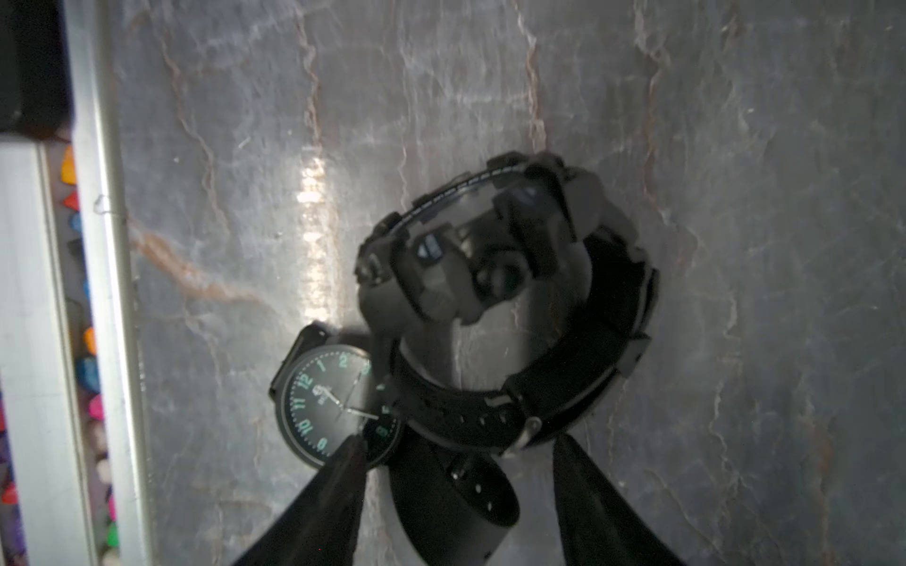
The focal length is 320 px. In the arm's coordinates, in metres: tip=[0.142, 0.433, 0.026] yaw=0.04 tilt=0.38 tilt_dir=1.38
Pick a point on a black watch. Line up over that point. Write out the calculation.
Black watch: at (325, 387)
Where the gripper would land: (457, 456)
Gap right in the picture: about -0.039 m
Gap up in the picture: about 0.020 m
Picture right, in the arm's axes = (cos(yaw), sin(yaw)) = (cos(0.04), sin(0.04)) = (0.999, 0.040)
Picture up, in the arm's axes = (-sin(yaw), cos(yaw)) = (-0.040, 0.999)
Move = gap right * picture right + gap up * picture up = -0.039 * (0.999, 0.040) + 0.020 * (-0.040, 0.999) = (-0.040, 0.018) m
Target = tip + move = (0.142, 0.433) + (-0.040, 0.018) = (0.102, 0.451) m
Length of the move = sqrt((-0.040)^2 + 0.018^2) = 0.044 m
Already lined up (within 0.02 m)? 0.044 >= 0.02, so no
